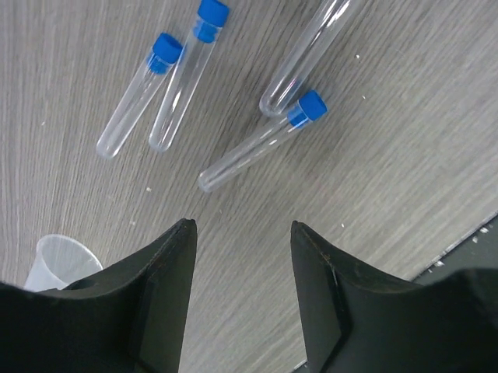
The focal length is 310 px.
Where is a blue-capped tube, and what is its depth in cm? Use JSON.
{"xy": [212, 15], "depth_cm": 13.2}
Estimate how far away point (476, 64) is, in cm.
12.9
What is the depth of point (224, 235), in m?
0.205
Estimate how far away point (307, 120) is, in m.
0.147
